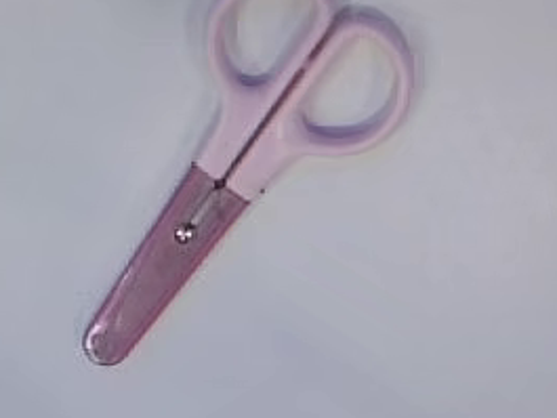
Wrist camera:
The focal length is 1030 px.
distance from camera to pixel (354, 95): 261 mm
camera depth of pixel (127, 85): 269 mm
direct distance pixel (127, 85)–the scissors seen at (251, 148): 37 mm
